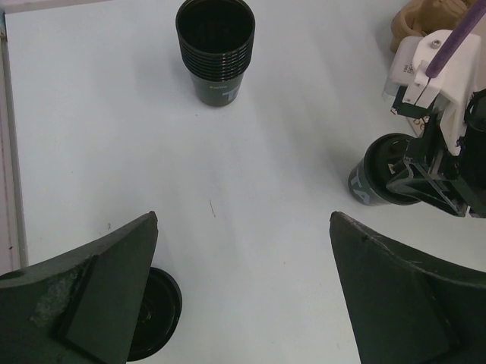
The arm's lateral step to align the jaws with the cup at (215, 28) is 4 centimeters left.
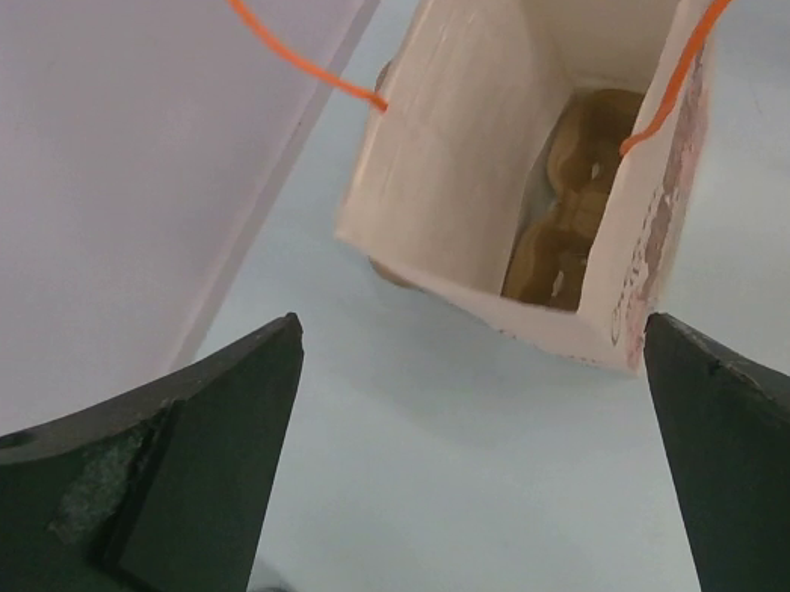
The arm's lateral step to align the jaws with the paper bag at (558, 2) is 5 centimeters right.
